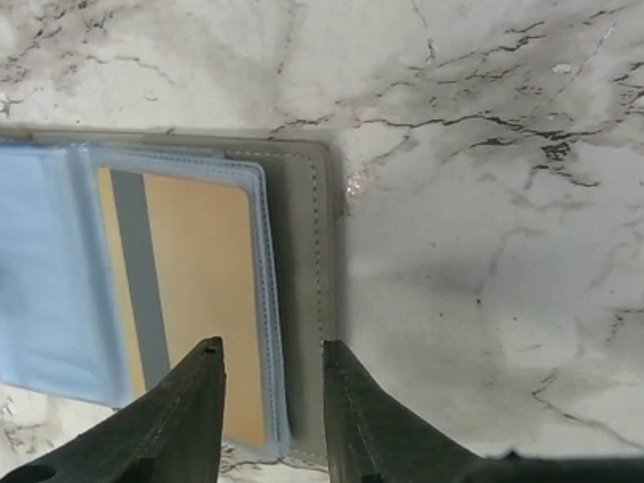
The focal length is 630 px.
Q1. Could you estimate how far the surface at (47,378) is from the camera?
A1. Approximately 23.1cm

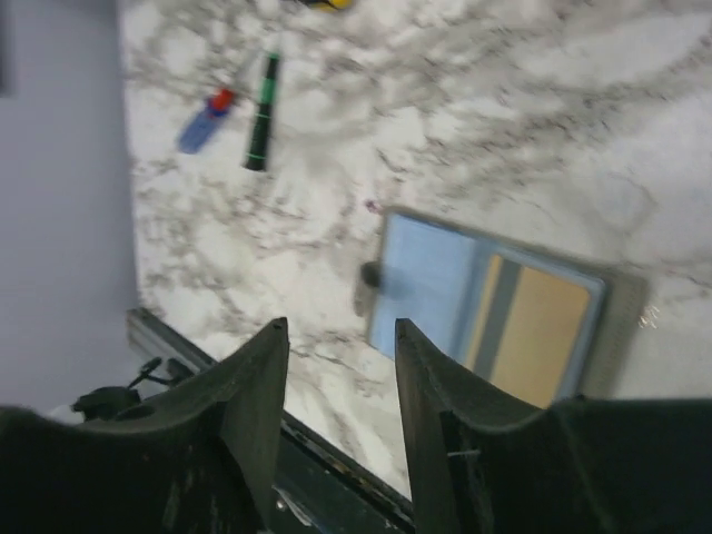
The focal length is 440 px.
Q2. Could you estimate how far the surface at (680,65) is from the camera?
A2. Approximately 17.5cm

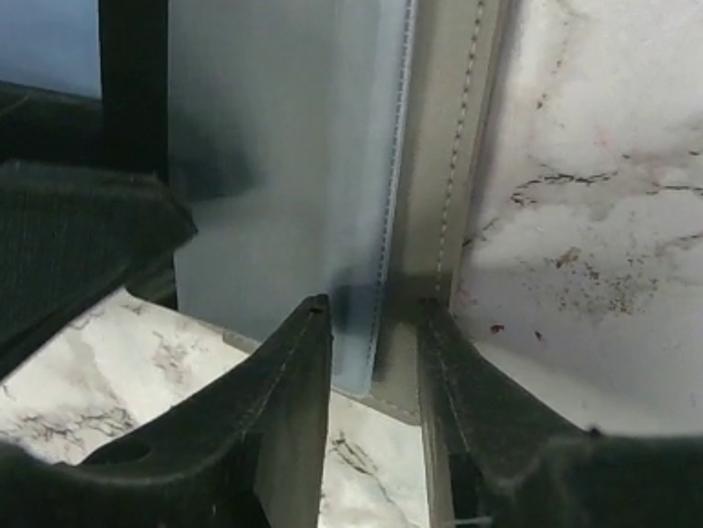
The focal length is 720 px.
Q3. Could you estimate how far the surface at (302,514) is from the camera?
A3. Approximately 11.6cm

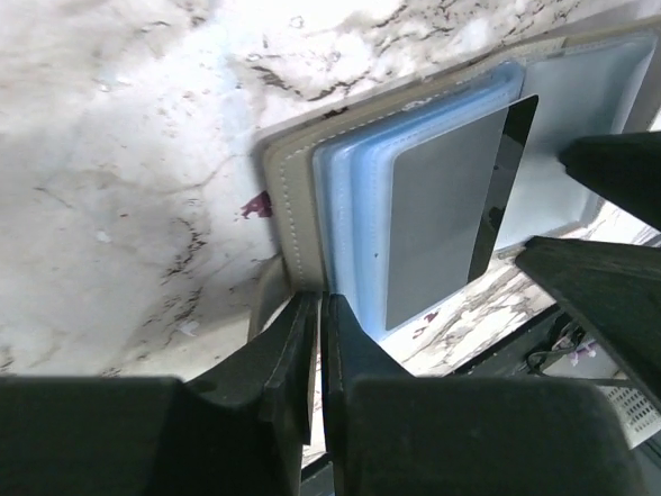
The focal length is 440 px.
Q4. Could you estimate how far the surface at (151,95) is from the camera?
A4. Approximately 8.8cm

